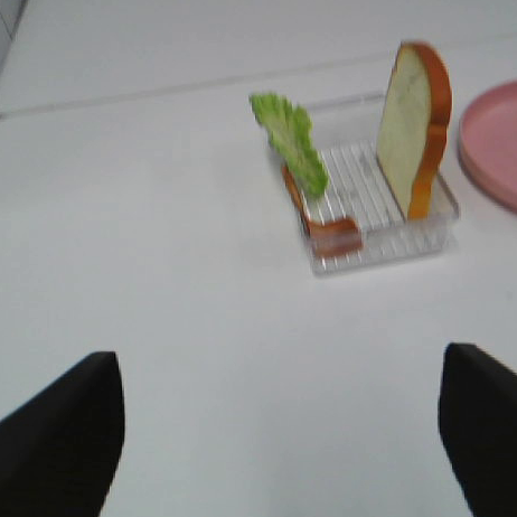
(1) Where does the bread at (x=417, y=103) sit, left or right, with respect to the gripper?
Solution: right
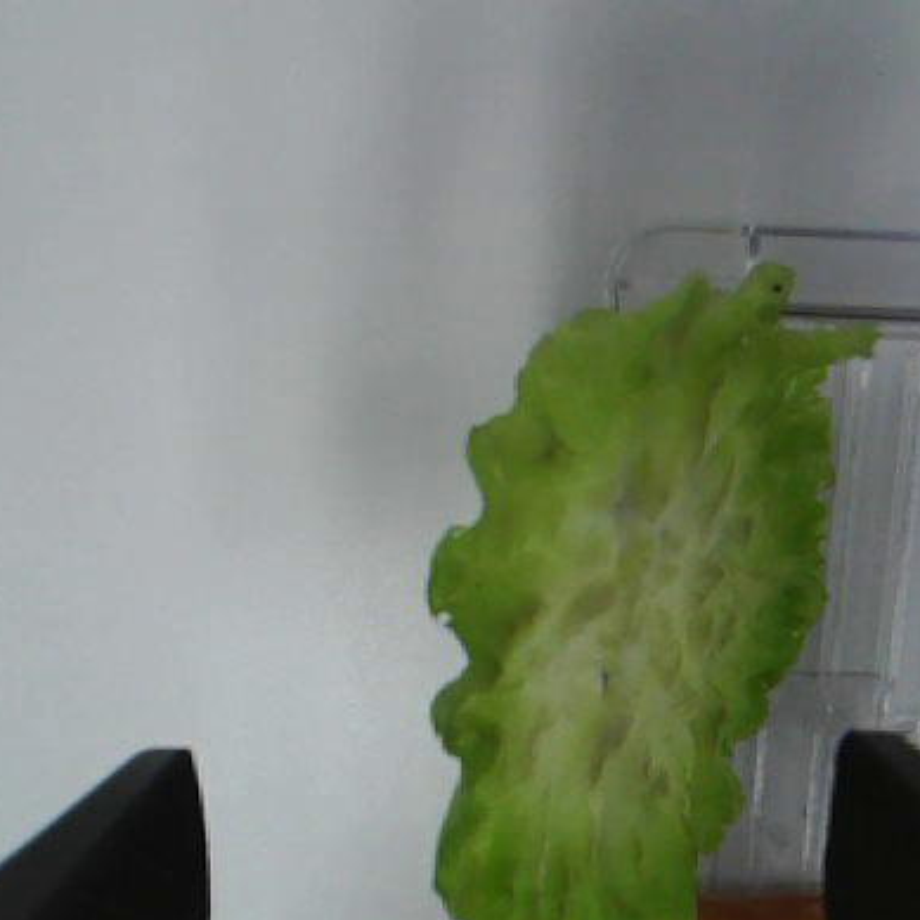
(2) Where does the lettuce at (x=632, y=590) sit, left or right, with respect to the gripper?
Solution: right
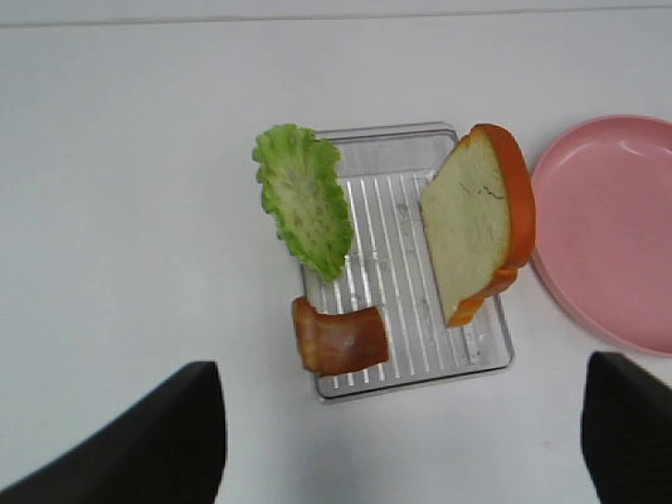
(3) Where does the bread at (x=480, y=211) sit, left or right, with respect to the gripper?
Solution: right
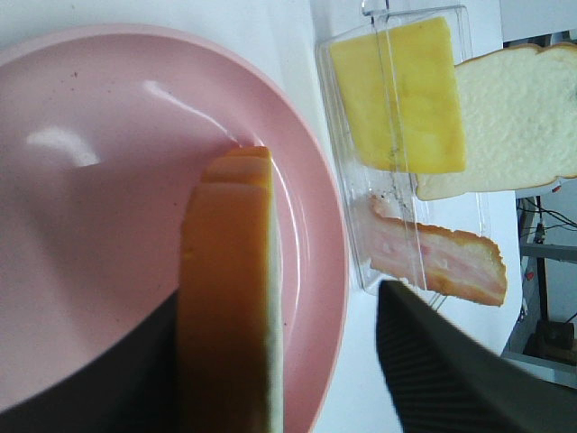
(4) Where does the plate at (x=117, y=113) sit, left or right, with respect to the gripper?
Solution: left
